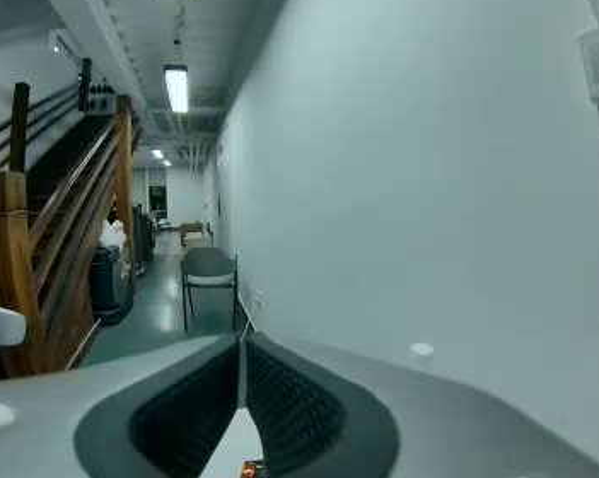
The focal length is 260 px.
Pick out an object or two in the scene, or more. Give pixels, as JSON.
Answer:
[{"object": "dryer", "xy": [248, 477]}]

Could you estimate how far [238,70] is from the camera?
7.385ft

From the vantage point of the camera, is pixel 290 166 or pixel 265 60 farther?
pixel 265 60

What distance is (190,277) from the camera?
2.16m

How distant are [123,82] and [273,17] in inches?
78.39

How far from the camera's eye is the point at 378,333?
707mm

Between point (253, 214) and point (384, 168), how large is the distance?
1.47 m

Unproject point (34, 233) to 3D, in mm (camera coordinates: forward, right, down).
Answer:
(847, -1255, 13)

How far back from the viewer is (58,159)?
2.64 m

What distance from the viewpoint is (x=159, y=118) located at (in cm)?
338.2

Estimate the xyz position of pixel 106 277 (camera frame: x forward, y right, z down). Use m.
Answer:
(1.906, -1.691, 0.395)

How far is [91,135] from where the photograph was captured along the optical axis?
3.42 meters

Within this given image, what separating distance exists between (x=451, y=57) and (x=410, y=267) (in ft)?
1.44

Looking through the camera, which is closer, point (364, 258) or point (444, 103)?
point (444, 103)

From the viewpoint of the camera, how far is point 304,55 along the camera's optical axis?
0.94 metres

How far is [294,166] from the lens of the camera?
117.1 cm

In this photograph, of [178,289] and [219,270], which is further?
[178,289]

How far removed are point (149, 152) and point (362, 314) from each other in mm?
5022
